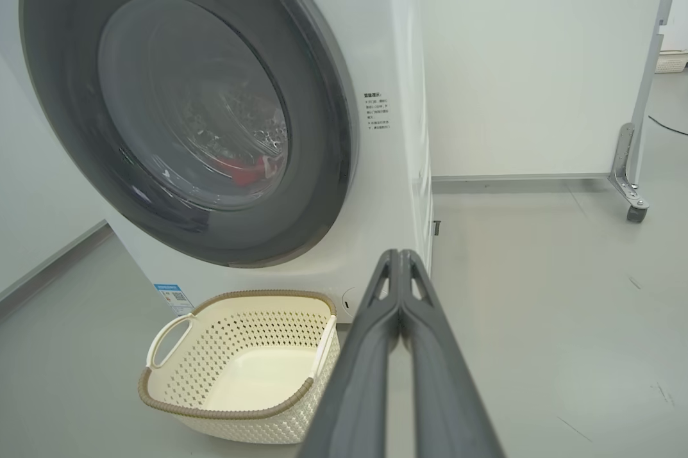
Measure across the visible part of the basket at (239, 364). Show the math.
True size ≈ 23.2 cm
Edges: (216, 436), (264, 291)
Size in pixels = √((264 − 216)² + (436 − 291)²) = 153 px
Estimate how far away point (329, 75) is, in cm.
33.5
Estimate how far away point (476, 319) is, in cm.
65.1
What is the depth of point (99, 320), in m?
0.777
